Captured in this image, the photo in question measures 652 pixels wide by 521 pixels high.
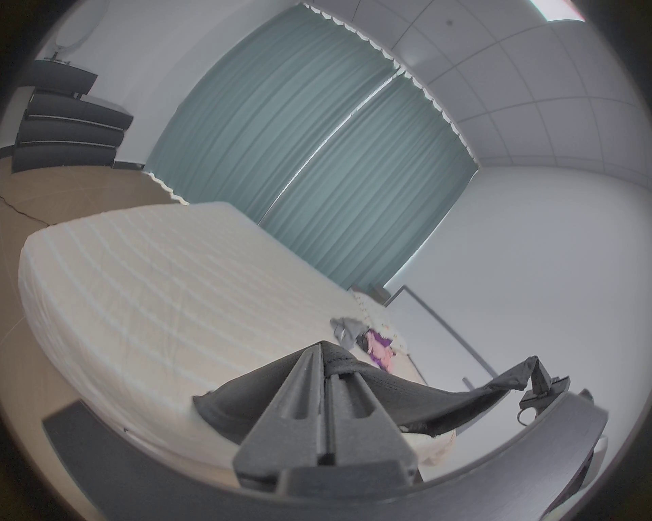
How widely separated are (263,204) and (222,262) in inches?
47.40

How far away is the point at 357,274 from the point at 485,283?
1.38 meters

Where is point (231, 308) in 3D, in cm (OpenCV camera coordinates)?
(-31.7, 15.9, 53.5)

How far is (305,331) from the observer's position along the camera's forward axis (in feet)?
2.43

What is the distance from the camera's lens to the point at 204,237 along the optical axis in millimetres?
726

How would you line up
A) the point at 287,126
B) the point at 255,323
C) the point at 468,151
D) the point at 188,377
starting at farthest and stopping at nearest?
the point at 468,151
the point at 287,126
the point at 255,323
the point at 188,377

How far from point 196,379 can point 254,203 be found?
1731 mm

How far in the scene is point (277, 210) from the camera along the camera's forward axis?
5.805 feet

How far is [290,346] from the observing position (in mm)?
593

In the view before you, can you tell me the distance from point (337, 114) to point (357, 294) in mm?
1912

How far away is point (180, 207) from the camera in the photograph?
753 mm

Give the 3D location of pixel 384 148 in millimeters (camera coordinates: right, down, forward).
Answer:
(649, -1234, 1666)

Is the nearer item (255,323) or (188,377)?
(188,377)

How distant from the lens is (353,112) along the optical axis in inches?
58.83

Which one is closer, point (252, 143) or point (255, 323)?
point (255, 323)

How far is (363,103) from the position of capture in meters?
1.47

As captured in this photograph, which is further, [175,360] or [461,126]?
[461,126]

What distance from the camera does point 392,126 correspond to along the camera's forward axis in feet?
5.19

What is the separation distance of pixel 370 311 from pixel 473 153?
2.59 metres

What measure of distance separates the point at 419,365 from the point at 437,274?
93.8cm

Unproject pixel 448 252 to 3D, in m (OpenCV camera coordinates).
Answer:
(1.343, -0.085, 1.683)

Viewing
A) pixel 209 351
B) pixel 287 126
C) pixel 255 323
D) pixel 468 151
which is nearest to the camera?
pixel 209 351

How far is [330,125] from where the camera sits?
1.53m
